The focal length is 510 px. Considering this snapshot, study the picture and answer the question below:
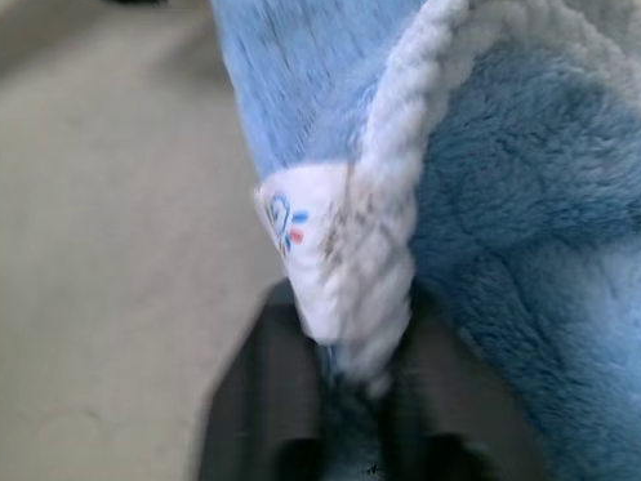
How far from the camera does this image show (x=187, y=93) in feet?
0.655

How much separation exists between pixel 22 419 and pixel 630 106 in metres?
0.196

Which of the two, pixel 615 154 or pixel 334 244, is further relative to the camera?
pixel 615 154

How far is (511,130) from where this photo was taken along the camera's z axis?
0.093 m

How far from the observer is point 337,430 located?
6.5 centimetres

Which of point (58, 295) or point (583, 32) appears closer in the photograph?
point (583, 32)

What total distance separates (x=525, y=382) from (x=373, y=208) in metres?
0.046

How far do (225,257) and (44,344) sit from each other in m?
0.077

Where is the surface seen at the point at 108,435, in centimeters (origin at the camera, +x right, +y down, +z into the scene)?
(-6.7, 6.2, 15.6)

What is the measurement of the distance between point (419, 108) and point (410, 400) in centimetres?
3.6

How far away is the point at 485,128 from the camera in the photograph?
9.2cm

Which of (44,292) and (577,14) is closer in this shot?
(577,14)

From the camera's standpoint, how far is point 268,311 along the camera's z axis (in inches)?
2.62

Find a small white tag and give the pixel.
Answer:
(288, 219)

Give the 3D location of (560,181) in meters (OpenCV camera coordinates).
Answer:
(0.043, -0.010, 0.093)

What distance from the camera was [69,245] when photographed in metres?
0.193

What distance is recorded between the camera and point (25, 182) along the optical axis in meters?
0.214

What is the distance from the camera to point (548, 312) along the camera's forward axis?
0.091 metres
